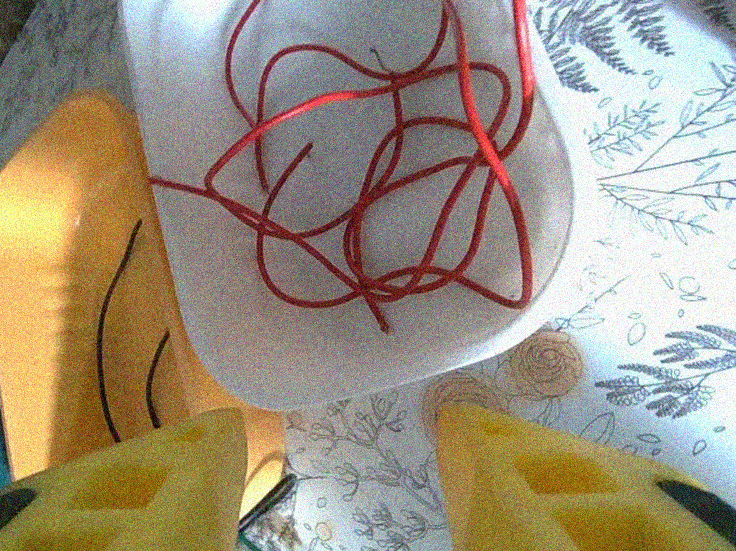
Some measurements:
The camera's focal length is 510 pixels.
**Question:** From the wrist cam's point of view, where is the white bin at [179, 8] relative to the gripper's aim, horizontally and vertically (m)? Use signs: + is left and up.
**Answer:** +0.083, +0.071

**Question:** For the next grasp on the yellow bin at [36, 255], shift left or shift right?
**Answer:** left

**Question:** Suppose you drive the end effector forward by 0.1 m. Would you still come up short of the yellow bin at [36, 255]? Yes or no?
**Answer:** Yes

